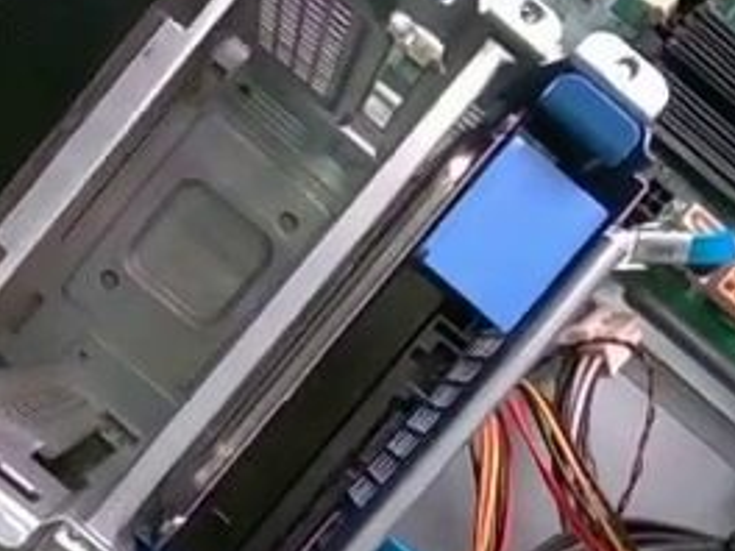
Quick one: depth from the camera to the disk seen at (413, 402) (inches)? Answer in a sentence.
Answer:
The disk seen at (413, 402) appears at a camera distance of 7.6 in.
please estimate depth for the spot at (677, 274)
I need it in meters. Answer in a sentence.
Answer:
The spot at (677, 274) lies at roughly 0.339 m from the camera.
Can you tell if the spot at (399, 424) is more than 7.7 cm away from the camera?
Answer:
Yes
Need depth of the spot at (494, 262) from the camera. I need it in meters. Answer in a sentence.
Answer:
The camera is separated from the spot at (494, 262) by 0.191 m.
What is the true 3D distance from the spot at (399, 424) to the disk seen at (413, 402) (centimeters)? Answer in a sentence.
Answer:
Measured point to point, the spot at (399, 424) and the disk seen at (413, 402) are 0.5 cm apart.
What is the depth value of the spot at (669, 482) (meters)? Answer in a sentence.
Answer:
The spot at (669, 482) appears at a camera distance of 0.349 m.
